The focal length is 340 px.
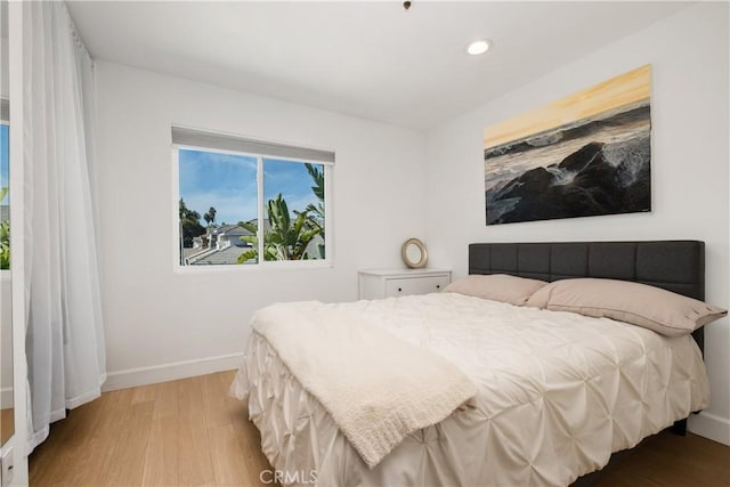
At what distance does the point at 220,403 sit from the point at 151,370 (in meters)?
0.74

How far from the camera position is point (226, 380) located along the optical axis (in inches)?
103

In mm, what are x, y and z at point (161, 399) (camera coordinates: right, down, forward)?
(-1373, 1054, 2264)

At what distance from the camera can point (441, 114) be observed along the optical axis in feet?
11.1

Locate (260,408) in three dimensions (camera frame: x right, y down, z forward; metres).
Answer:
(-0.51, 0.81, 1.64)

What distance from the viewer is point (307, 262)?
333cm

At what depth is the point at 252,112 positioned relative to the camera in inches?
115

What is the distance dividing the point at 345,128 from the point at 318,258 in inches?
52.7

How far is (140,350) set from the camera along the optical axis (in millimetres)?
2514

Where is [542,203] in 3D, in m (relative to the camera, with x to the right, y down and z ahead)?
(1.38, -0.31, 2.62)

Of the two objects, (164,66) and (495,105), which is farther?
(495,105)

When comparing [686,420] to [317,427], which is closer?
[317,427]

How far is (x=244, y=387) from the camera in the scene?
1978 mm

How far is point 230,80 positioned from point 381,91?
4.02 ft

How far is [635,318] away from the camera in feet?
5.36

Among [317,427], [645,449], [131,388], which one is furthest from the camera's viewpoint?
[131,388]

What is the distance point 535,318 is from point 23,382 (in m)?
2.30

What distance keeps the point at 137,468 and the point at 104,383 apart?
1.14 m

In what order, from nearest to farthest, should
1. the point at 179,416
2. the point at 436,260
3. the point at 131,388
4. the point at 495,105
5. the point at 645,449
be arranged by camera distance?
the point at 645,449
the point at 179,416
the point at 131,388
the point at 495,105
the point at 436,260

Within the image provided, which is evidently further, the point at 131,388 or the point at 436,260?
the point at 436,260

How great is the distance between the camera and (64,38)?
1.78 m

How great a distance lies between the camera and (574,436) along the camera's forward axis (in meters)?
1.15

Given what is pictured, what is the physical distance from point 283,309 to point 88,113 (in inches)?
72.3
